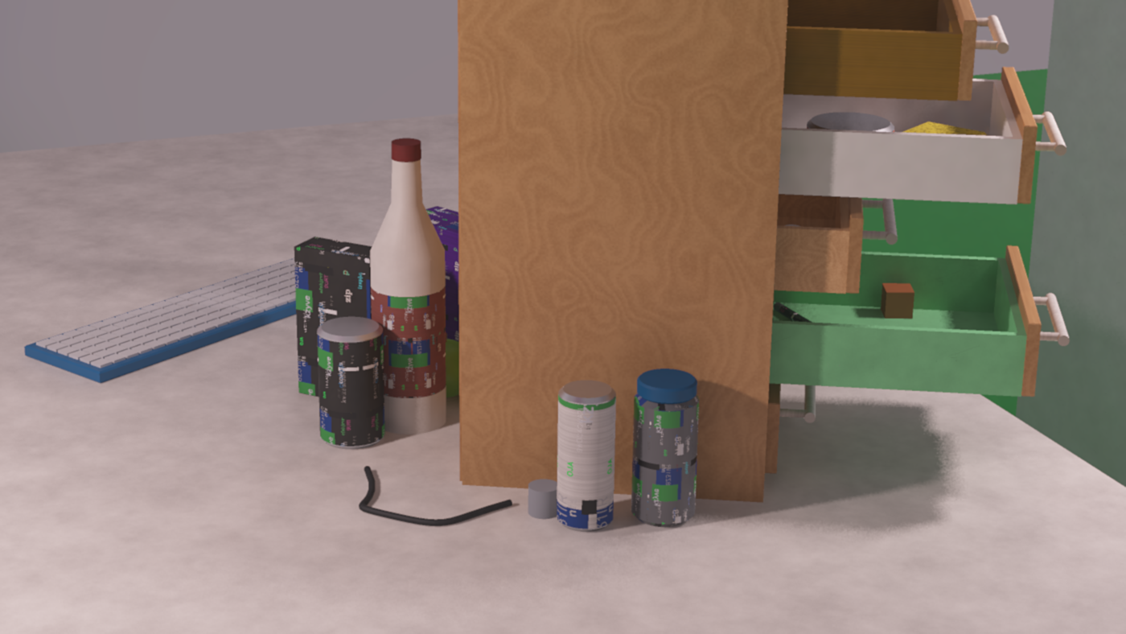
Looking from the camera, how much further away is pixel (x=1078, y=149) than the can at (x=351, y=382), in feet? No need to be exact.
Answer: 7 feet
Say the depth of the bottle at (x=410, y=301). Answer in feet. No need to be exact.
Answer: 7 feet
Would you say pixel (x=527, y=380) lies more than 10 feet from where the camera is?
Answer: no
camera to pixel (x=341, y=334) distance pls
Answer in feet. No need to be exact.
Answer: 7 feet
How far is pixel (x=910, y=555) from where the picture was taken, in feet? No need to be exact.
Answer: 6 feet
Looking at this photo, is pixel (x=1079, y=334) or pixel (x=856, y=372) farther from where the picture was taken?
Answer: pixel (x=1079, y=334)
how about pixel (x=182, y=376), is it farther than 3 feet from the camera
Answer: yes
